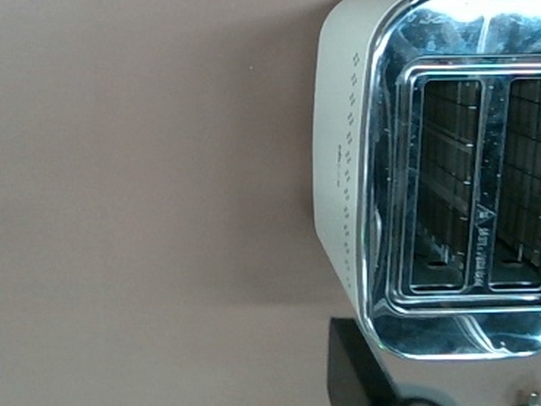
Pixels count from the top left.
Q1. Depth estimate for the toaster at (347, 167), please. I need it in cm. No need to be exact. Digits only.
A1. 38

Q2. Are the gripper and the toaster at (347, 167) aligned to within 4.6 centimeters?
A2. No.

